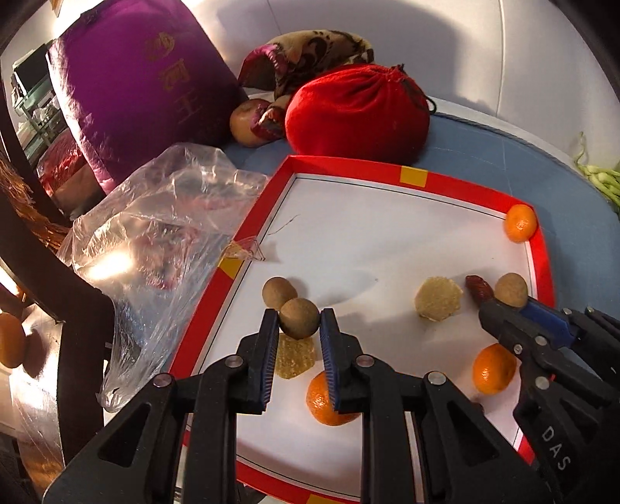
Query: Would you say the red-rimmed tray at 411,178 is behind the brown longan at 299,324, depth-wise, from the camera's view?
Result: Yep.
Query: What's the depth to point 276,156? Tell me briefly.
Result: Looks like 30.1 cm.
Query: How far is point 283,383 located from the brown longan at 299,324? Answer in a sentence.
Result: I'd say 6.0 cm.
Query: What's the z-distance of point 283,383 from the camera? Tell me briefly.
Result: Roughly 14.0 cm from the viewpoint.
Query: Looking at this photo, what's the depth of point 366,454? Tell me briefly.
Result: Approximately 4.4 cm.
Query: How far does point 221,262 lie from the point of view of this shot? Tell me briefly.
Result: 16.7 cm.
